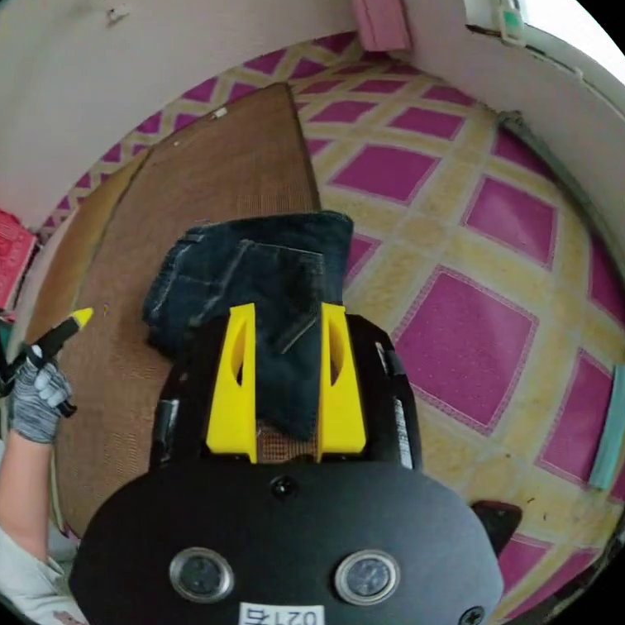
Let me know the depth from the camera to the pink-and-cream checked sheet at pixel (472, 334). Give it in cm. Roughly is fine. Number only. 35
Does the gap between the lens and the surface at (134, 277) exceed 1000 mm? No.
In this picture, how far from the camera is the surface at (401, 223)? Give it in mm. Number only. 455
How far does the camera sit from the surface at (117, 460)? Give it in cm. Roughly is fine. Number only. 40
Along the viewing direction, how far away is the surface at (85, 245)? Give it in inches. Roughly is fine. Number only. 37
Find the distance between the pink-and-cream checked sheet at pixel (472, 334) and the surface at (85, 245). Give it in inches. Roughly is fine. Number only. 69
